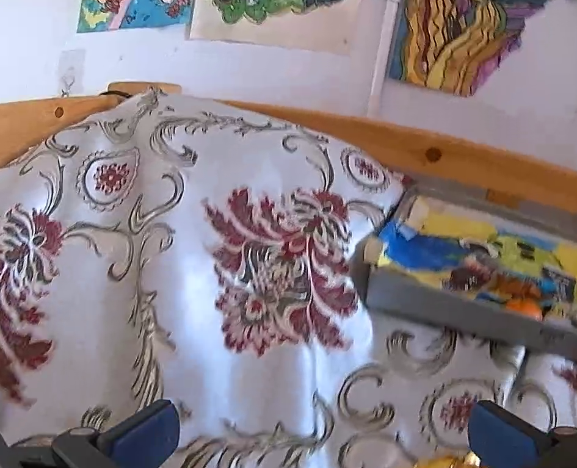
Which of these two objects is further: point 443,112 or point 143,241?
point 443,112

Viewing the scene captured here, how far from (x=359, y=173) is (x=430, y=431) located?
294mm

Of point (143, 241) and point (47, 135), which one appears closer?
point (143, 241)

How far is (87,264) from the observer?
32.9 centimetres

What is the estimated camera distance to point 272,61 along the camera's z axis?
664 millimetres

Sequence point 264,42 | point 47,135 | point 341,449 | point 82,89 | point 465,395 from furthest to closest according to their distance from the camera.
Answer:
1. point 82,89
2. point 264,42
3. point 47,135
4. point 465,395
5. point 341,449

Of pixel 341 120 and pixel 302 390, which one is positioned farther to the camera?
pixel 341 120

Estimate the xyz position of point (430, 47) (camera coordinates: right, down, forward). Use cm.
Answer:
(19.9, -27.7, 59.8)

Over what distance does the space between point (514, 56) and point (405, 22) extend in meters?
0.167

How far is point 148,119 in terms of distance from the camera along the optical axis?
44.0 cm

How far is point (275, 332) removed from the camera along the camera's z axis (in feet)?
1.103

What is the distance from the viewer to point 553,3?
1.730 feet

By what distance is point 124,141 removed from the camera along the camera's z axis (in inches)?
17.36

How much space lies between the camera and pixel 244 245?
1.249 feet

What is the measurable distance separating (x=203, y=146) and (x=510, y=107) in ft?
1.458

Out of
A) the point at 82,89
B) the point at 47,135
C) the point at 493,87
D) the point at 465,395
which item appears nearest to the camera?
the point at 465,395

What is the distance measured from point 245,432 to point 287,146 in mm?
302

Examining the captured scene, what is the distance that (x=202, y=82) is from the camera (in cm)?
69.9

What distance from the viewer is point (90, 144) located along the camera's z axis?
41.7cm

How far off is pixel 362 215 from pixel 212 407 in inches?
10.30

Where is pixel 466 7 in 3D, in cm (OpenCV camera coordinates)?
(24.9, -34.1, 56.9)

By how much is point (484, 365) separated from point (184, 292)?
25.0cm

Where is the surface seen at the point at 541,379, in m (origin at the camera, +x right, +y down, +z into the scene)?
(0.212, 0.118, 0.322)
